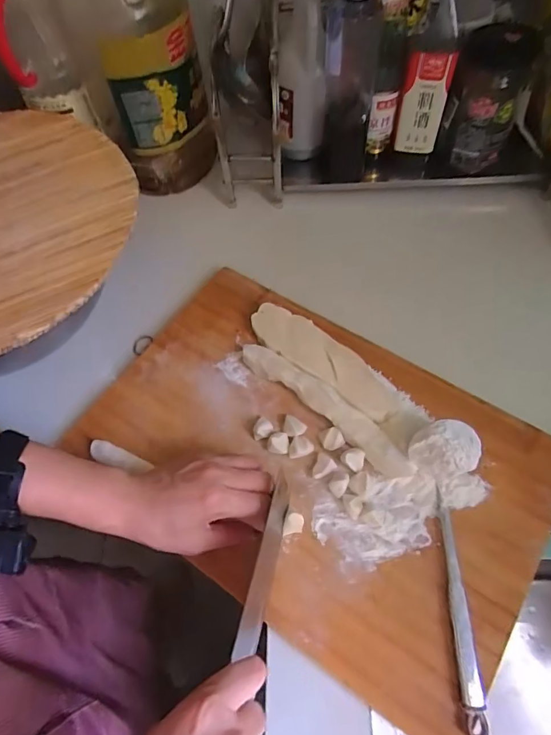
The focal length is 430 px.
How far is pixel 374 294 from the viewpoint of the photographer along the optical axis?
814mm

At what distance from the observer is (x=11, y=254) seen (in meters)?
0.47

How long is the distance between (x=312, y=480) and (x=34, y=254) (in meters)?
0.38

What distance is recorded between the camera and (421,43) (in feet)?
1.74

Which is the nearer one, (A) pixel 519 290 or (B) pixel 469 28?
(B) pixel 469 28

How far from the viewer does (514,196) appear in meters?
0.63

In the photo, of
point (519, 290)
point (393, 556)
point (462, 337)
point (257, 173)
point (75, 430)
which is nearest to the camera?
point (393, 556)

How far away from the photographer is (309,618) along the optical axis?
0.39 m

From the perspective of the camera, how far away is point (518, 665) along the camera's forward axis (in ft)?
1.81

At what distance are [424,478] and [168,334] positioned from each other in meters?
0.34

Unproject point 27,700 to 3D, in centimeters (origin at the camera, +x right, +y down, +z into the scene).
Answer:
(-19.6, 26.3, 34.5)

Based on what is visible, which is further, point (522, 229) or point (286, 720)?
point (522, 229)

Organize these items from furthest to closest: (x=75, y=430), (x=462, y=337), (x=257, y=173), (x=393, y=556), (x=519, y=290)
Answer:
(x=462, y=337)
(x=519, y=290)
(x=257, y=173)
(x=75, y=430)
(x=393, y=556)

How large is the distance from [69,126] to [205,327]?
0.32m

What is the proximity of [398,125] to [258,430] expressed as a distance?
45.1 cm

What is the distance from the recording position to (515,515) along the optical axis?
0.42 meters

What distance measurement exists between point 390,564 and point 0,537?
333 mm

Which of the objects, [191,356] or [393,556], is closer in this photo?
[393,556]

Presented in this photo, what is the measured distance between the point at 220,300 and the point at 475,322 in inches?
18.81

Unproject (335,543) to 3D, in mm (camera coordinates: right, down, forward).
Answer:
(58, 169, 419)

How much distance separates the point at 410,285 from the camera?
783 mm

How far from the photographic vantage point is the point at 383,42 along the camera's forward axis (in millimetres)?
549

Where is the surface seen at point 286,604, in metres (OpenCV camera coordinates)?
(0.010, 0.217, 0.400)
